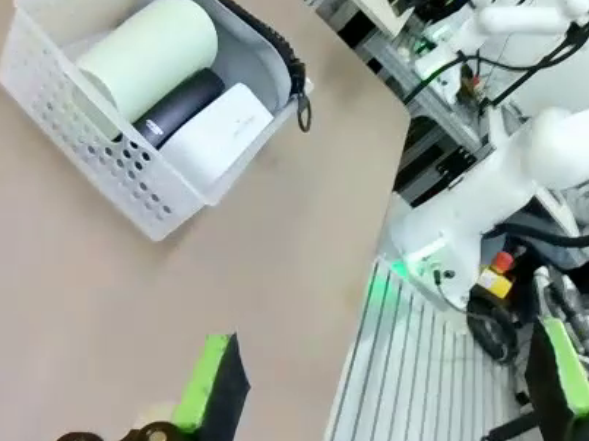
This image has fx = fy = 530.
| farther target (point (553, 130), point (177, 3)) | Point (553, 130) |
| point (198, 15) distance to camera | 0.445 m |
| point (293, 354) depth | 0.435 m |
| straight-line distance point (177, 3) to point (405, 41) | 1.711 m |
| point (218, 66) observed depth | 0.511 m |
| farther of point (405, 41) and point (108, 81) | Point (405, 41) |
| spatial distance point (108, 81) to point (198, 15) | 0.123 m |
